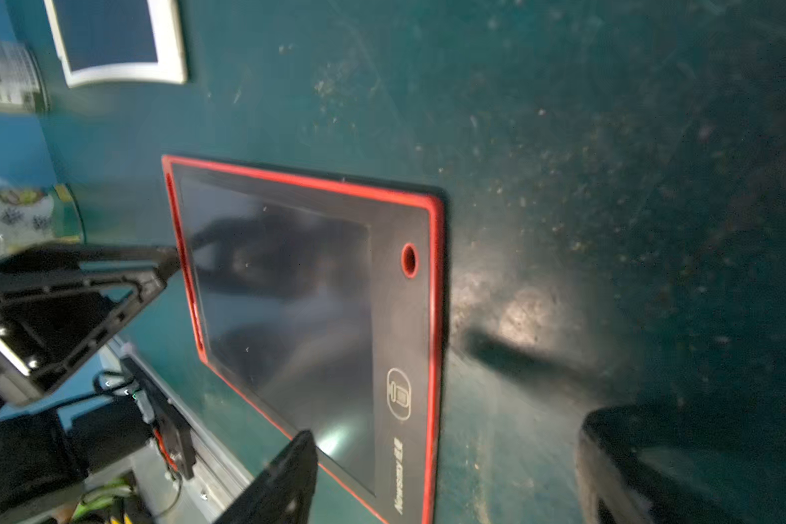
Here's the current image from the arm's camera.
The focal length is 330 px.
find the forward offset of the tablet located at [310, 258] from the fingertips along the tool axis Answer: about 74 mm
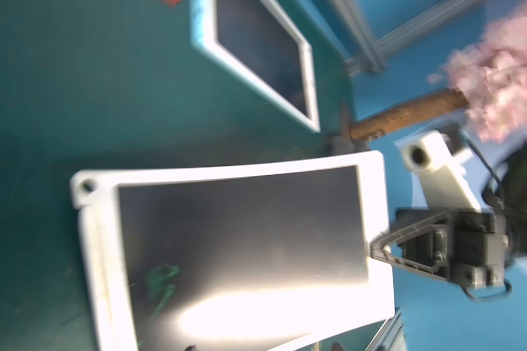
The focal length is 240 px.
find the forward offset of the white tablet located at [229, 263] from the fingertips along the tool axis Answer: about 96 mm
